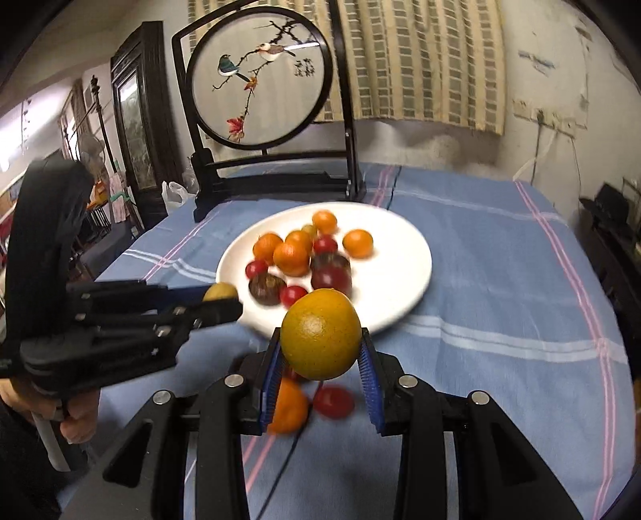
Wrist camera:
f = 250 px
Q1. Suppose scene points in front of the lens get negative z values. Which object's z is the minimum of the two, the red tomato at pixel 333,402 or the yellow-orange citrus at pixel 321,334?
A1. the red tomato

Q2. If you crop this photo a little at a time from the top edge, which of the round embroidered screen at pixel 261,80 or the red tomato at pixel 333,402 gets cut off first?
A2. the round embroidered screen

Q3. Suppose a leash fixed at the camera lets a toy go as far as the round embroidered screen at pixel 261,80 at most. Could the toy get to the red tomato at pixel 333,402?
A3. yes

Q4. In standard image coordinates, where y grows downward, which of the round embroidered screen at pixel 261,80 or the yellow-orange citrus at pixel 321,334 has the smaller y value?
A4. the round embroidered screen

